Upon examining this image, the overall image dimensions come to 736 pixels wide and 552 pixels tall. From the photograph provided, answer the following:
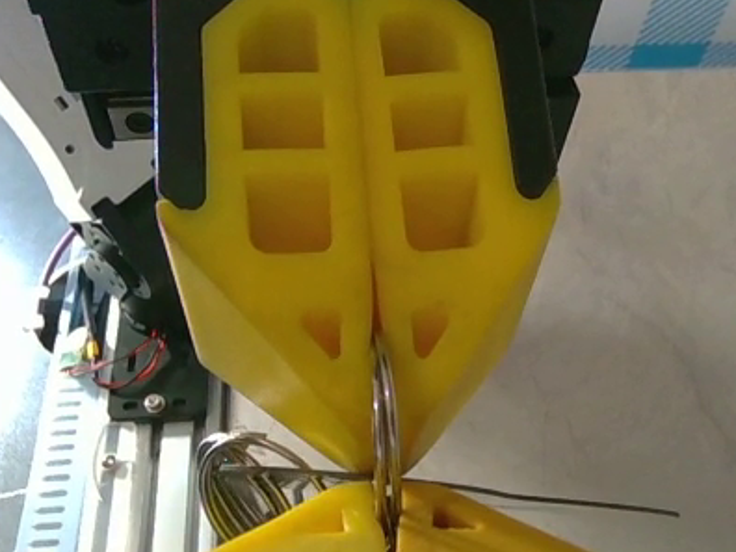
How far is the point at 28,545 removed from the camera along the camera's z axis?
0.485 metres

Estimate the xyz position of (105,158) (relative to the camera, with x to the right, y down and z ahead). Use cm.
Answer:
(-16.0, -7.1, 44.3)

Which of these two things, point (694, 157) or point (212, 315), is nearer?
point (212, 315)

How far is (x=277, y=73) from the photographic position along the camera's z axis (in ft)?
0.304

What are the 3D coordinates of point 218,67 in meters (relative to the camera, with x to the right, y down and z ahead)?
(-0.019, -0.026, 0.092)

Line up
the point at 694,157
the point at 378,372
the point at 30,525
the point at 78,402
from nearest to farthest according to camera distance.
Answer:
the point at 378,372, the point at 30,525, the point at 78,402, the point at 694,157

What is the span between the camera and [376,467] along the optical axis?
0.084 m

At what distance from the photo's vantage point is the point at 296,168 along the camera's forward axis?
89mm

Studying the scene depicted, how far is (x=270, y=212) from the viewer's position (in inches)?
3.59

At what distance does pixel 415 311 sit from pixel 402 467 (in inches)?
0.71

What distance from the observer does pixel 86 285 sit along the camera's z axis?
1.958 ft

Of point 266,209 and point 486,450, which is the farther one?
point 486,450

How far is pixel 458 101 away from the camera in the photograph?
0.308 ft

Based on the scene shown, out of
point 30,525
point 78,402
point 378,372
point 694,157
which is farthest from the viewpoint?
point 694,157

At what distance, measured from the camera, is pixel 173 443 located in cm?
52.5

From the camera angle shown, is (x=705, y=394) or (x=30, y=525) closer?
(x=30, y=525)

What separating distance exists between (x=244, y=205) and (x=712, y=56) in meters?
0.881

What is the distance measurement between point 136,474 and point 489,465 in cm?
24.7

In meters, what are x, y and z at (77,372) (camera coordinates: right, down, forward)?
(-0.216, 0.072, 0.547)

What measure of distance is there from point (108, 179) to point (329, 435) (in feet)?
1.304

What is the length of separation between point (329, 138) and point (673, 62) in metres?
0.852

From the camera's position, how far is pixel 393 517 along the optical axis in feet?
0.269

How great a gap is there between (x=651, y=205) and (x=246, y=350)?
63.1 centimetres
